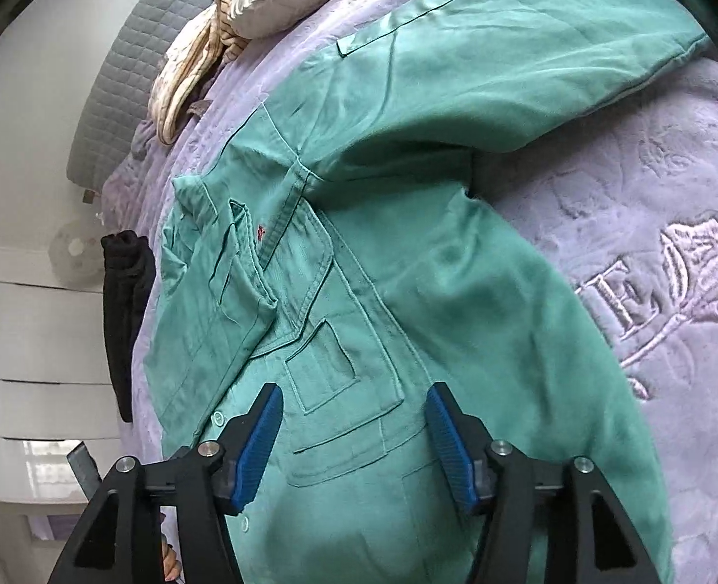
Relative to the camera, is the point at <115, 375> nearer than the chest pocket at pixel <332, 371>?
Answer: no
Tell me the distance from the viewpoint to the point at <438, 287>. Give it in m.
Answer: Maybe 0.117 m.
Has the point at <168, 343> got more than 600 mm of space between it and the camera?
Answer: no
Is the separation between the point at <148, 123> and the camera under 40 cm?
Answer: no
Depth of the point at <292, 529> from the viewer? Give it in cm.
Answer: Around 14.1 cm.
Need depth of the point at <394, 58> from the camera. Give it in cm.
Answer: The depth is 15.3 cm.
